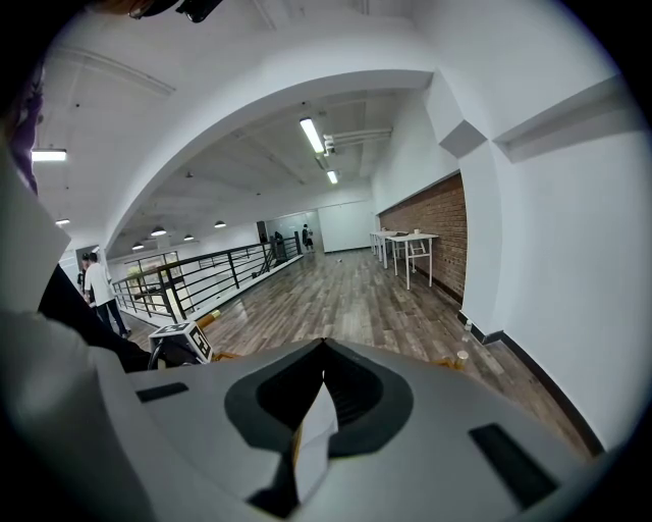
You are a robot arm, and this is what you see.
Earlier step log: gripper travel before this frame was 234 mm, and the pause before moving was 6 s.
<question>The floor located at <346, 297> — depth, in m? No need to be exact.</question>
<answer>Roughly 2.3 metres</answer>
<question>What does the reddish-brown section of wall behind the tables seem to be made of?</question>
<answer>Brick, by the look of it.</answer>
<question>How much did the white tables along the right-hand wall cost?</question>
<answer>Can't tell from the photo.</answer>
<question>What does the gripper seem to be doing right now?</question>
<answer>Apparently holding or moving a pale, flat item.</answer>
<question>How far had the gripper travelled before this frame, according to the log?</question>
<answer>The log says it had travelled 234 mm.</answer>
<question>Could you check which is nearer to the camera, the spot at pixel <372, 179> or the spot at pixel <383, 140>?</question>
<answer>The spot at pixel <383, 140></answer>
